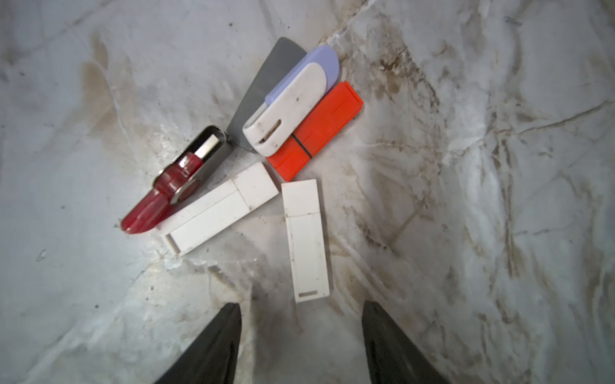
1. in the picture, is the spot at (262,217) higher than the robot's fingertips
yes
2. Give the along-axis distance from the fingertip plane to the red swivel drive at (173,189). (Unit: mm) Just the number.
17
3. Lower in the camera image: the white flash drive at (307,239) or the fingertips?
the fingertips
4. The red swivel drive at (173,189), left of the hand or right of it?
left
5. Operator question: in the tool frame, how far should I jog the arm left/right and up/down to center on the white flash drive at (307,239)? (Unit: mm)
right 2, up 20
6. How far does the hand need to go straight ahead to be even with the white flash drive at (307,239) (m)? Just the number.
0.022
